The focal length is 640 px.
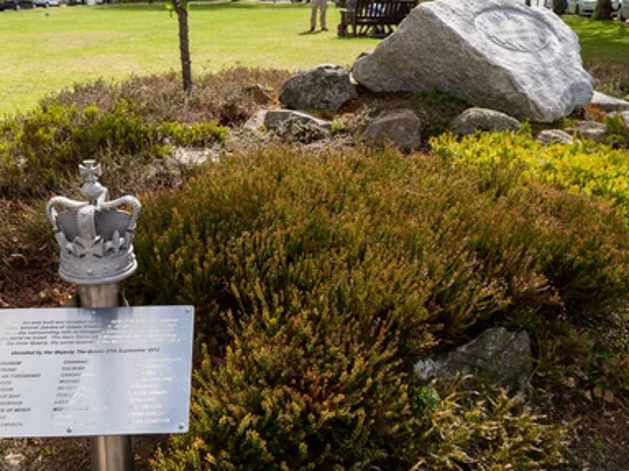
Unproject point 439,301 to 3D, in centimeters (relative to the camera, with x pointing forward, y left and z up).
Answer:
(301, -57, -30)

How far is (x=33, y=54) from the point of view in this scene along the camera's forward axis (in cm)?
1278

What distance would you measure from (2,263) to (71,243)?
160 cm

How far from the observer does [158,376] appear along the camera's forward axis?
6.68 ft

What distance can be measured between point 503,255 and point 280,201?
111 cm

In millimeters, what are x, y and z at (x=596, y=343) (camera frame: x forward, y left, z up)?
(3265, -1382, -528)

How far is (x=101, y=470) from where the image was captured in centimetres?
221

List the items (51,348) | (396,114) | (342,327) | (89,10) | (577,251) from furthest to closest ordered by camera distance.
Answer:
(89,10) > (396,114) > (577,251) > (342,327) > (51,348)

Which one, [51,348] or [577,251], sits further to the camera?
[577,251]

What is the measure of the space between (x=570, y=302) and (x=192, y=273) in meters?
1.92

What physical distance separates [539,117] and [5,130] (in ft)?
16.5

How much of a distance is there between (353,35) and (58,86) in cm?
975

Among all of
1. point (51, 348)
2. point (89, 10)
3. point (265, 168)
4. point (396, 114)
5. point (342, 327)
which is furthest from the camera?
point (89, 10)

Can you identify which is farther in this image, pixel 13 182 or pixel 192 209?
pixel 13 182

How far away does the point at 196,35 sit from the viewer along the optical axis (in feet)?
57.3

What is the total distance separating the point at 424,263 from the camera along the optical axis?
295 centimetres

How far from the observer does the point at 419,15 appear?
22.4ft

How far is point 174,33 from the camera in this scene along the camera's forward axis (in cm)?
1771

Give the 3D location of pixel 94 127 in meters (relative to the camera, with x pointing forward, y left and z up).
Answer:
(4.92, 1.73, 0.85)

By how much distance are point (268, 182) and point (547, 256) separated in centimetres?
148

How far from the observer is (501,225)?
3289 mm

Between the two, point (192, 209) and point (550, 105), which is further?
point (550, 105)

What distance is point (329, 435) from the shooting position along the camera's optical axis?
2.47m
